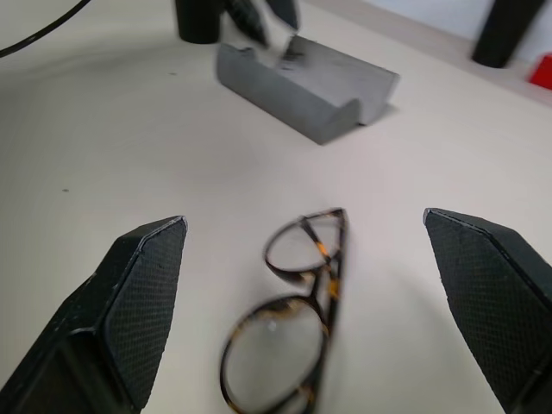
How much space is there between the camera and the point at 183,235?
9.9 centimetres

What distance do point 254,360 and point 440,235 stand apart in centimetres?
9.5

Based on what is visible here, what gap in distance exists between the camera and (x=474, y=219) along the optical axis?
8.3 cm

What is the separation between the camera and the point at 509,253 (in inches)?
2.67

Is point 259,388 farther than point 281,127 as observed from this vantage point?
No

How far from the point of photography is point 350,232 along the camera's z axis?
0.208 metres

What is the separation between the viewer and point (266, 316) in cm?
16.2

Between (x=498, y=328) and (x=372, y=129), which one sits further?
(x=372, y=129)

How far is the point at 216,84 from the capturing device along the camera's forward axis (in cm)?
36.1

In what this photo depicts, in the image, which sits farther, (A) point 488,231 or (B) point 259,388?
(B) point 259,388

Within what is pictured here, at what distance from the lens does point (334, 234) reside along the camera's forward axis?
0.205 meters

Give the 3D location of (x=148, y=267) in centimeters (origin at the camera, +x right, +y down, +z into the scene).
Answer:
(-2.7, 1.3, 7.3)

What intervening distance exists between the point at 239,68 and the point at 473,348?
1.025ft

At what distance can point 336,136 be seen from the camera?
0.300 m

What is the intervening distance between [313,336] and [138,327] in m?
0.107

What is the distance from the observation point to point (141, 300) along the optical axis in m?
0.068

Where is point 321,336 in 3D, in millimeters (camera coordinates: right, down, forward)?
(22, 60, 157)

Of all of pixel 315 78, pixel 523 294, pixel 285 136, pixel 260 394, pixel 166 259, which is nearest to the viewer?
pixel 523 294

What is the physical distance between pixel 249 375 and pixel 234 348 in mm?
13

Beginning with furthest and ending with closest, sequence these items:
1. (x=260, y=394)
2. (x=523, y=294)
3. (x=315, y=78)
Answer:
(x=315, y=78) → (x=260, y=394) → (x=523, y=294)

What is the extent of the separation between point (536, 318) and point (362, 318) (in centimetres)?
11.1

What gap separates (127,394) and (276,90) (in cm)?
28.3

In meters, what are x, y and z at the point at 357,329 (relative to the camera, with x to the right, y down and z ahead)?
(0.040, 0.058, 0.161)
